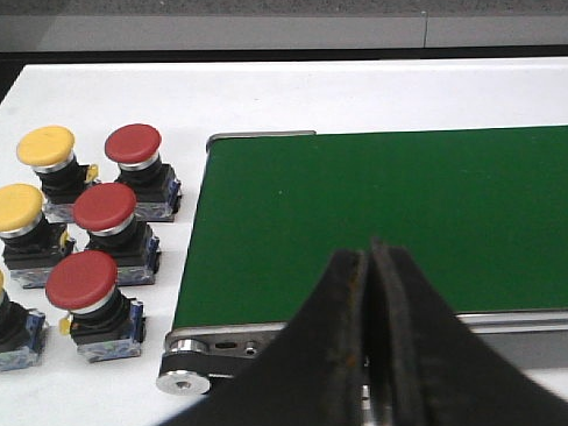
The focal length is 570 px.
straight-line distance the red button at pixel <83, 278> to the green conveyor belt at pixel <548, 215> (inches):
11
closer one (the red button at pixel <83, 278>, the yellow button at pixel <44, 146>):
red button
